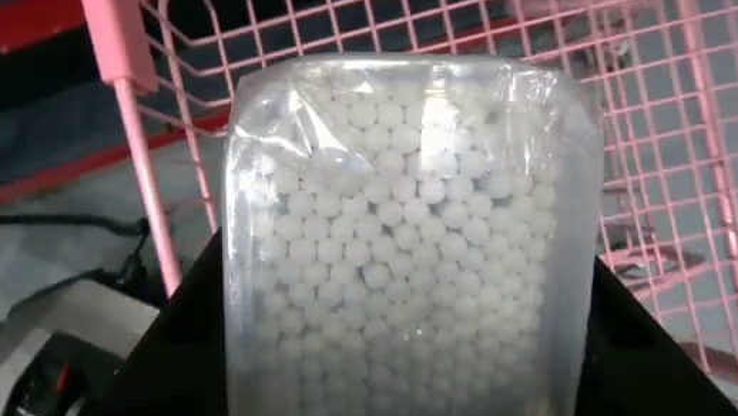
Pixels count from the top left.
nearer to lens (the surface at (19, 111) / the surface at (36, 308)): The surface at (36, 308).
depth diff the surface at (7, 288) - the surface at (428, 34): 22.5 centimetres.
the surface at (27, 401) camera distance: 75.7 centimetres.
distance camera to the surface at (47, 220): 97.6 centimetres.
depth at the surface at (63, 0): 44.5 centimetres.
distance from the surface at (36, 308) to the surface at (27, 401): 17.1 centimetres.
